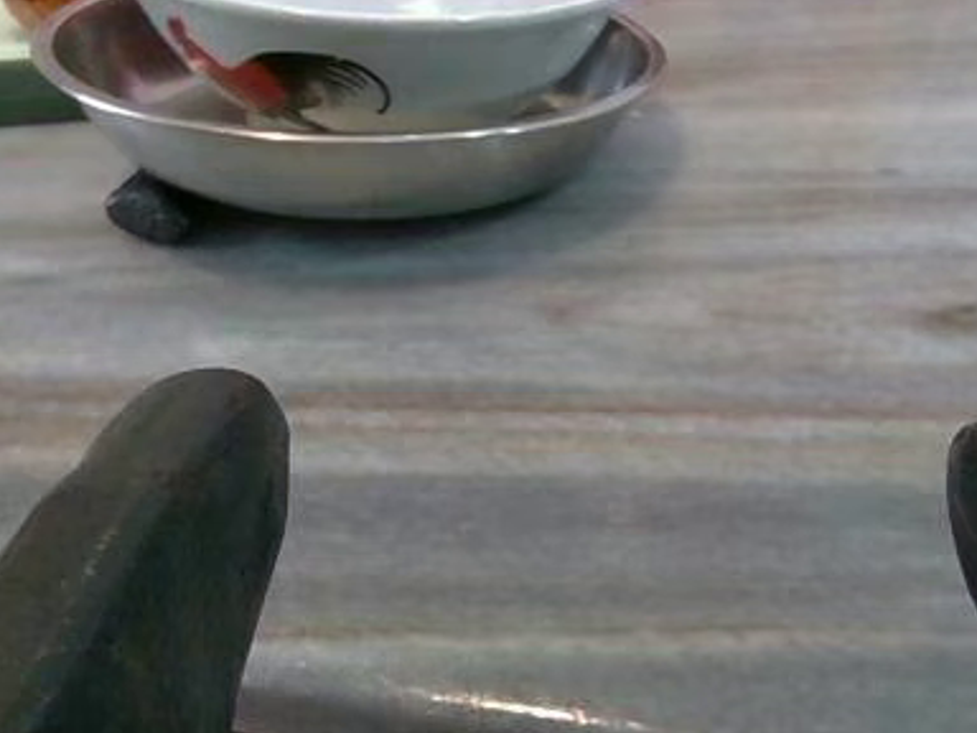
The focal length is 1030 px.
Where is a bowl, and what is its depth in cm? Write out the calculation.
Position in the image: (314, 47)
Endpoints: (145, 12), (598, 32)
Span in pixels = sqrt((598 - 145)**2 + (32 - 12)**2) = 453 px
Actual span ~ 11.8 cm
Depth = focal length * actual span / span in pixels = 1030 * 11.8 / 453 = 26.8 cm
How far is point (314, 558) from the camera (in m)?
0.187
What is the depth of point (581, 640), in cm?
16.9
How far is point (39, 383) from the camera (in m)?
0.236
